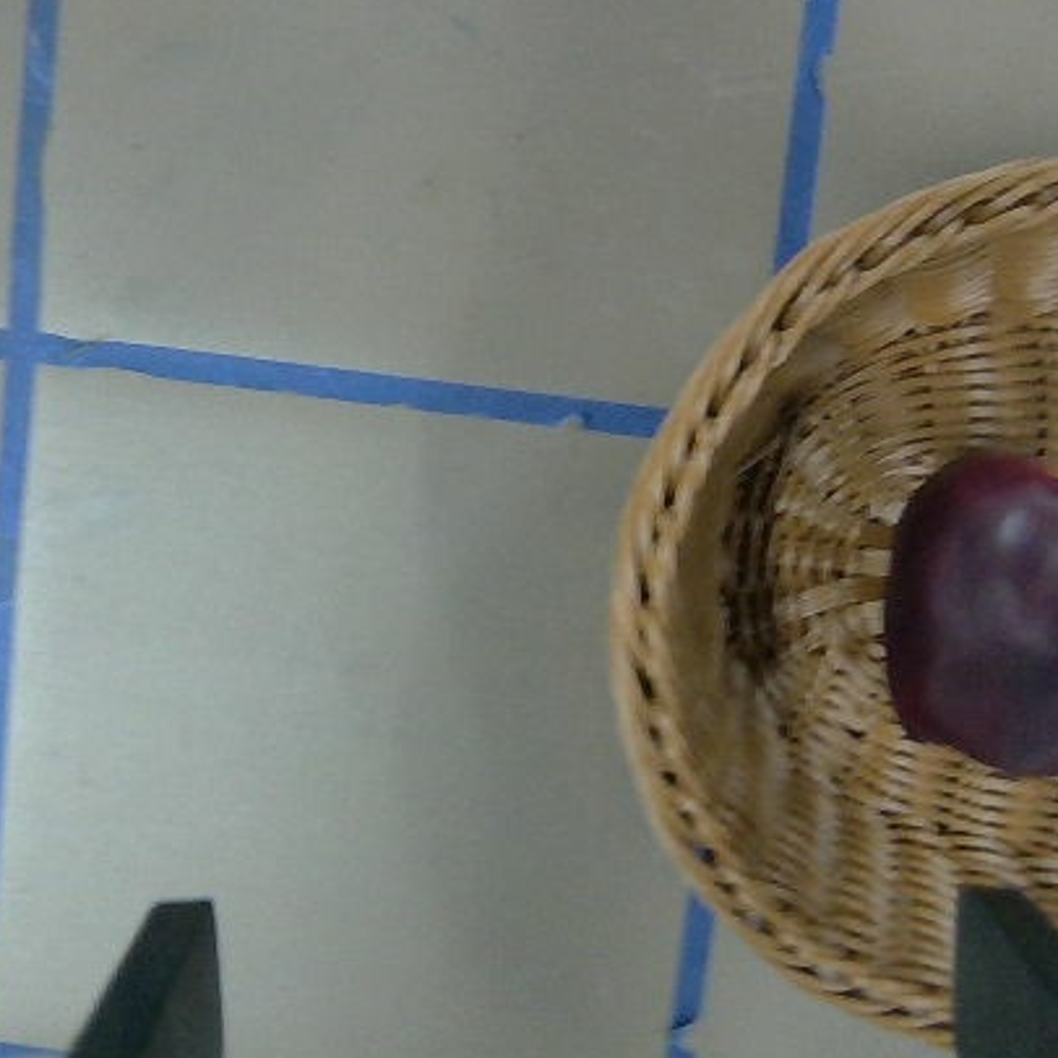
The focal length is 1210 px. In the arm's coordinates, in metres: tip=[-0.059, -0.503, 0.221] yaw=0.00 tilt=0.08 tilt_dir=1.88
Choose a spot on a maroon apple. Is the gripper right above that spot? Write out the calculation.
Maroon apple: pixel (1043, 595)
Where the gripper would land: (552, 650)
Error right in the picture: about 0.122 m
Error up in the picture: about 0.025 m
Picture right, in the arm's axes = (cos(yaw), sin(yaw)) = (cos(0.00), sin(0.00)) = (1.000, 0.000)
Picture up, in the arm's axes = (-sin(yaw), cos(yaw)) = (0.000, 1.000)
Move = error right * picture right + error up * picture up = 0.122 * (1.000, 0.000) + 0.025 * (0.000, 1.000) = (0.122, 0.025) m
New position = tip + move = (-0.059, -0.503) + (0.122, 0.025) = (0.063, -0.478) m
Distance to move = sqrt(0.122^2 + 0.025^2) = 0.125 m
Lined up (within 0.02 m)? 0.125 >= 0.02, so no
